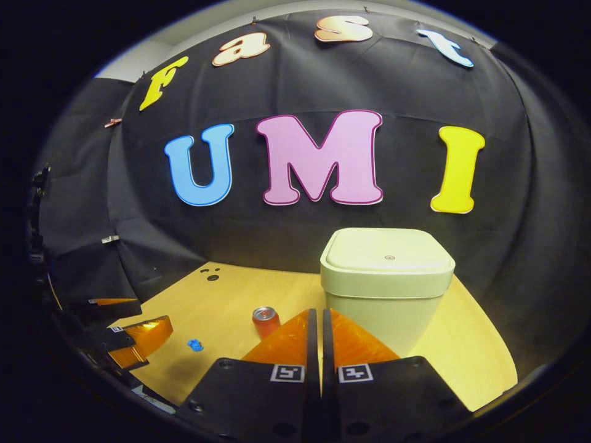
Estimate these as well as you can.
Find the real distance, not the image one, between point (459,290) and point (292,122).
Answer:
29.6 inches
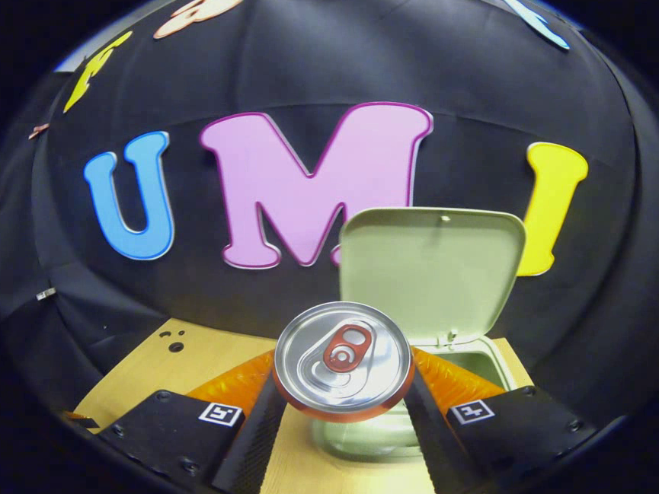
Find the real distance, not the image one, between point (345,358) and point (327,110).
Answer:
12.8 inches
